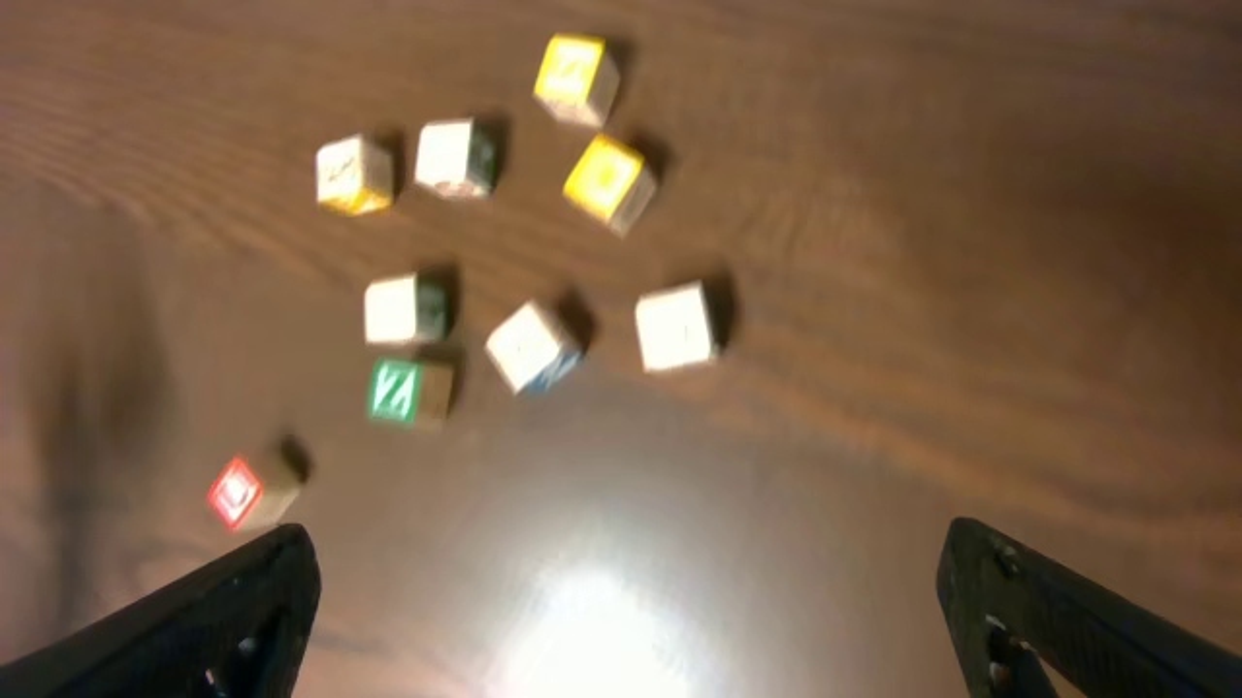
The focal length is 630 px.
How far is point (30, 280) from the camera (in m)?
0.468
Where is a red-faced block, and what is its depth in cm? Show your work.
Location: (257, 487)
Edge pixels: (226, 469), (282, 511)
Span in the image = sqrt((282 - 226)^2 + (511 - 469)^2) = 70 px
Physical span ≈ 4.0 cm
Depth = focal length * physical span / span in the image = 630 * 4.0 / 70 = 36.0 cm
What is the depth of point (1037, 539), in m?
0.256
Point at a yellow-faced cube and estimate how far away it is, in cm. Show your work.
Location: (579, 76)
Edge pixels: (542, 68), (617, 91)
Span in the image = sqrt((617 - 542)^2 + (91 - 68)^2) = 78 px
Physical span ≈ 4.0 cm
Depth = focal length * physical span / span in the image = 630 * 4.0 / 78 = 32.3 cm
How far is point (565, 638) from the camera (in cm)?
31.3
